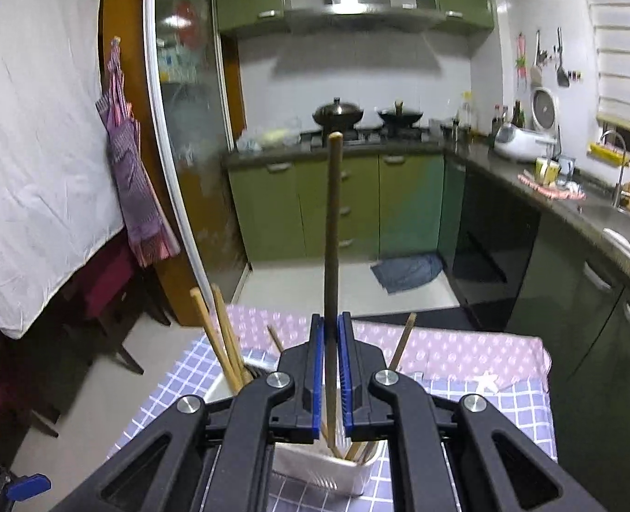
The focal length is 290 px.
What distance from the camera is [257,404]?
0.224 ft

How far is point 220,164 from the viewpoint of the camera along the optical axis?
1557 mm

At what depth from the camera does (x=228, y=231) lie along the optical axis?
1.66 metres

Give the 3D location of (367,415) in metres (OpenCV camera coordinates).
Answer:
(0.014, 0.043, 0.067)

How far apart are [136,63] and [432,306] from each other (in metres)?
1.91

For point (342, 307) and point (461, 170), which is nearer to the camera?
point (461, 170)

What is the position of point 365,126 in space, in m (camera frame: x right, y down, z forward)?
(0.360, -0.938, 1.898)

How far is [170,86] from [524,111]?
1.91 meters

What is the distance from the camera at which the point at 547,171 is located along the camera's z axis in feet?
2.36

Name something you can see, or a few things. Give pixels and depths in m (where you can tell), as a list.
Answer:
- long dark chopstick [333, 227]
- holder [324, 473]: 0.184 m

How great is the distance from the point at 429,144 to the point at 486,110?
65.8 centimetres

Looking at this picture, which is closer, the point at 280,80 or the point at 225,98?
the point at 225,98

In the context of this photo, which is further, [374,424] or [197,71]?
[197,71]

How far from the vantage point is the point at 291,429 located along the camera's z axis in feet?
0.21

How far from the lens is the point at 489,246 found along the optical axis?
1.09 metres

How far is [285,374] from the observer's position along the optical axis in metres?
0.08

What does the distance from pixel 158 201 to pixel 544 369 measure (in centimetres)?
136.9

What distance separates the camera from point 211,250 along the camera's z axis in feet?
4.68
